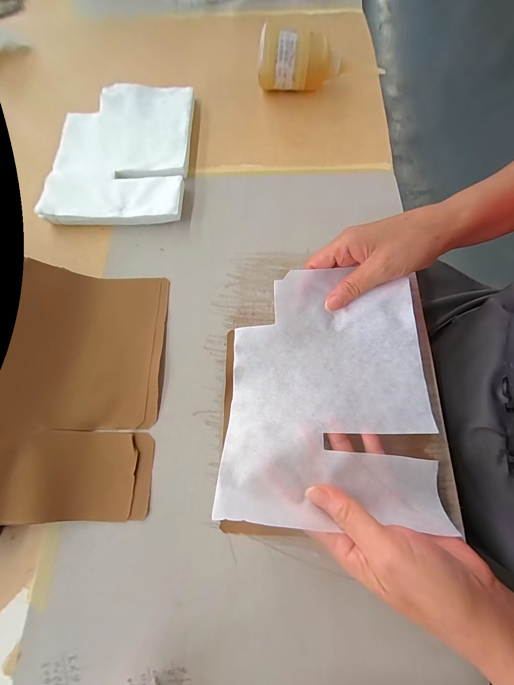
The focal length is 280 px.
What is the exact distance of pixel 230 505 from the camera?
19.7 centimetres

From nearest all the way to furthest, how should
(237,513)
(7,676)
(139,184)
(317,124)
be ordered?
1. (237,513)
2. (7,676)
3. (139,184)
4. (317,124)

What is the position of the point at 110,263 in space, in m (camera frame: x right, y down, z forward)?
(-0.175, -0.095, 0.330)

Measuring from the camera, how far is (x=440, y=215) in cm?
23.1

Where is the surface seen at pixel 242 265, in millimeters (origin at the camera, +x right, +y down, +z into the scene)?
(-17, -90, 325)

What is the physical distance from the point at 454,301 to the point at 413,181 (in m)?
1.26

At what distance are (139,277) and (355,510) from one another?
0.31m

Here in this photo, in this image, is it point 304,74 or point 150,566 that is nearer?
point 150,566

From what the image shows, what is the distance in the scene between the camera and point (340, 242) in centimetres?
25.1

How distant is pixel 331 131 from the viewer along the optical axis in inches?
14.85

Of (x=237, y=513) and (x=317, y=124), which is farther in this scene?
(x=317, y=124)

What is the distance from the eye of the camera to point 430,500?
21.2cm

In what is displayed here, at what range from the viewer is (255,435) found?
241mm

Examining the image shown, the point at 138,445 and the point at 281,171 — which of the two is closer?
the point at 138,445

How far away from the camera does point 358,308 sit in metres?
0.27

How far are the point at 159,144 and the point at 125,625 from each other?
20.08 inches

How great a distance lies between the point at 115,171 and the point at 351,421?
40.3 centimetres

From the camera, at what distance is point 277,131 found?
0.38 metres

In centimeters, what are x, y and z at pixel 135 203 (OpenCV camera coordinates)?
(-14.8, -17.0, 33.8)

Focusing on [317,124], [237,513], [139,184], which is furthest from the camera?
[317,124]

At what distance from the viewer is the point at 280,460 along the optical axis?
0.730 feet

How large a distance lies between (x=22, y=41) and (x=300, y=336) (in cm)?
69.0

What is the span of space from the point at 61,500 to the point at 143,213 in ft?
1.01
